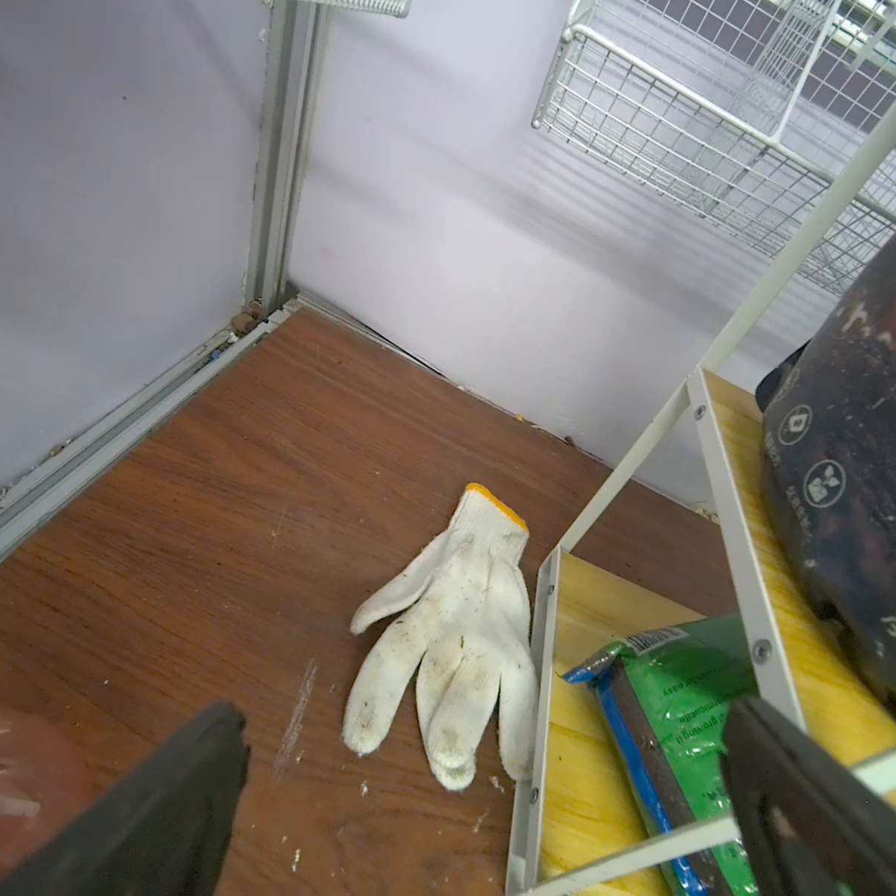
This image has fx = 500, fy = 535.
<question>To bring the white glove toward the green packet @ (x=667, y=679), should the gripper drag it rightward in the image?
(A) yes
(B) no</question>
<answer>(A)</answer>
<question>For a person facing the camera, which one is on their left, the green packet @ (x=667, y=679) or the white glove?
(A) the green packet
(B) the white glove</question>
<answer>(A)</answer>
